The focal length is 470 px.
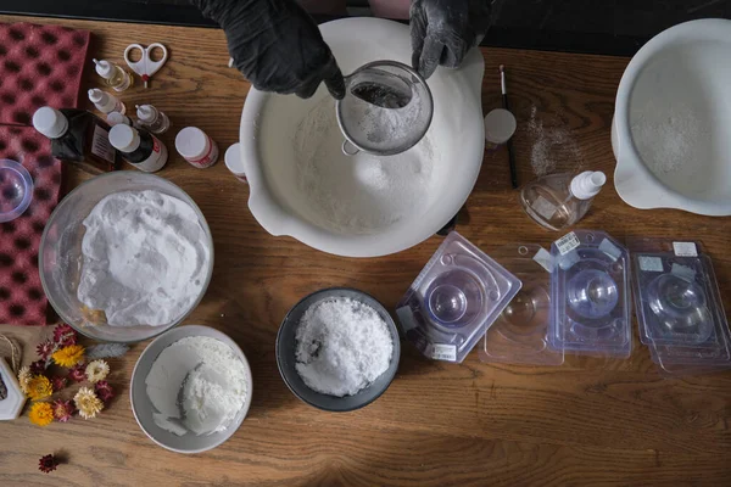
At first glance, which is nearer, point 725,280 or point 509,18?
point 725,280

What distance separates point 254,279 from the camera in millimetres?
848

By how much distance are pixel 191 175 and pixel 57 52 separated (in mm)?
350

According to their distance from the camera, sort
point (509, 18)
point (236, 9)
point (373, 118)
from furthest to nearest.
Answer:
1. point (509, 18)
2. point (373, 118)
3. point (236, 9)

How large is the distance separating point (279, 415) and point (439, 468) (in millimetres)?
291

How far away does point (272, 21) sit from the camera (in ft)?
1.96

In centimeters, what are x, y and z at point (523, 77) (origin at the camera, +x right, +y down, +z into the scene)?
(30, -31, 88)

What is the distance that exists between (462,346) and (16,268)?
81cm

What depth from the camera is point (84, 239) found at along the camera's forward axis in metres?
0.84

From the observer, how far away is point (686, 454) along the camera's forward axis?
2.65 feet

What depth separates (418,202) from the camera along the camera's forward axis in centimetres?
77

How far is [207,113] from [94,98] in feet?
0.61

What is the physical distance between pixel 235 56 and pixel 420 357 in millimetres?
558

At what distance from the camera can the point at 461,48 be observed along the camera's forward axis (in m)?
0.65

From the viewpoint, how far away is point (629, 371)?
823 mm

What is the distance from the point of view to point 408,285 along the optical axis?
84 cm

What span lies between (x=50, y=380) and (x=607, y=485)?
0.98m

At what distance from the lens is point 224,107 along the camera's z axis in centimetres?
89

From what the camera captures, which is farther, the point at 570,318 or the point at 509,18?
the point at 509,18

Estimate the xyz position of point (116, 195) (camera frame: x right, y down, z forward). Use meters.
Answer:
(-0.45, -0.09, 0.85)

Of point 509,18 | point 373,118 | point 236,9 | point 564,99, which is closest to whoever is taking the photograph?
point 236,9

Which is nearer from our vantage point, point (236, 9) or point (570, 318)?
point (236, 9)

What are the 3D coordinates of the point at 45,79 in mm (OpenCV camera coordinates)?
(-599, -307, 882)
